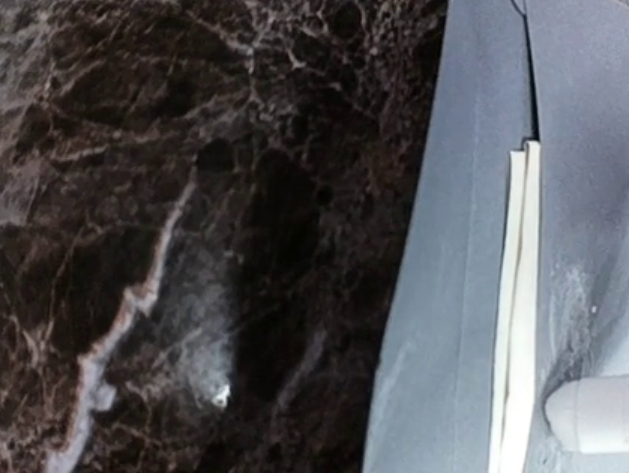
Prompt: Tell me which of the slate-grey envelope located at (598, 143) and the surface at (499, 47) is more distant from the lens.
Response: the slate-grey envelope located at (598, 143)

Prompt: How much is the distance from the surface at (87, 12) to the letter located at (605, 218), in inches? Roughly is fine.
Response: 5 inches

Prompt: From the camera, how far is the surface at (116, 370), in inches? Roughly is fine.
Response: 3 inches

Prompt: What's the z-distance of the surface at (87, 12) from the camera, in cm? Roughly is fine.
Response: 7 centimeters

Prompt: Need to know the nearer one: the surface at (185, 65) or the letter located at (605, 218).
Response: the surface at (185, 65)

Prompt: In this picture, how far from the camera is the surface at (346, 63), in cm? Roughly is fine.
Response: 9 centimeters

